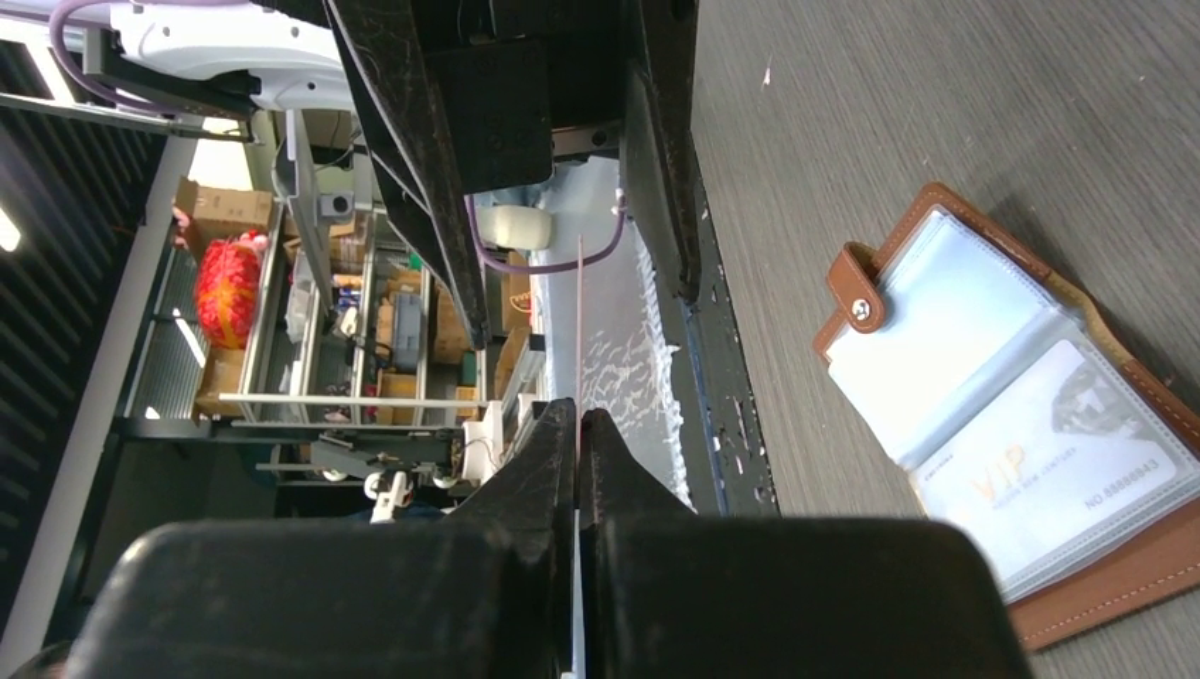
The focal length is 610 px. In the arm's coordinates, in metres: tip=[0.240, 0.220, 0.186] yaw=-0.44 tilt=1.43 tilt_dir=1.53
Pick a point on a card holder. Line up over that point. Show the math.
Card holder: pixel (1148, 569)
Where the gripper would land: (1042, 444)
Error right in the image ≈ 0.019 m
Error up in the image ≈ -0.038 m
Image right, in the arm's axes = (cos(yaw), sin(yaw)) = (cos(-0.44), sin(-0.44)) = (0.905, -0.426)
Image up, in the arm's axes = (-sin(yaw), cos(yaw)) = (0.426, 0.905)
Move = error right * image right + error up * image up = 0.019 * (0.905, -0.426) + (-0.038) * (0.426, 0.905) = (0.001, -0.042) m
Target = tip + move = (0.240, 0.220) + (0.001, -0.042) = (0.241, 0.178) m
Distance to move = sqrt(0.001^2 + (-0.042)^2) = 0.042 m
Already lined up (within 0.02 m)? 0.042 >= 0.02, so no
